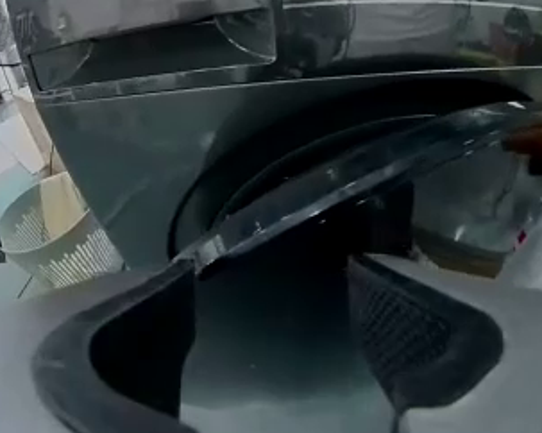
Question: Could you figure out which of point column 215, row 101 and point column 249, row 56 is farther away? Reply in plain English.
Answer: Seen from the camera, of point column 215, row 101 and point column 249, row 56 the further one is point column 215, row 101.

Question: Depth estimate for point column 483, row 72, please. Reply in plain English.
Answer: The z-distance from the camera to point column 483, row 72 is 13.4 centimeters.

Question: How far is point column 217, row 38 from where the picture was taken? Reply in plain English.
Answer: The distance from the camera to point column 217, row 38 is 12.9 centimeters.

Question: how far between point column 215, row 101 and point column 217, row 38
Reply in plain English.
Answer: From point column 215, row 101 to point column 217, row 38 it is 4.1 centimeters.

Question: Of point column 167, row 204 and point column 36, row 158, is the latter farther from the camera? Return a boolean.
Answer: true

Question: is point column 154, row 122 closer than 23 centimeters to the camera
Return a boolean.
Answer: true

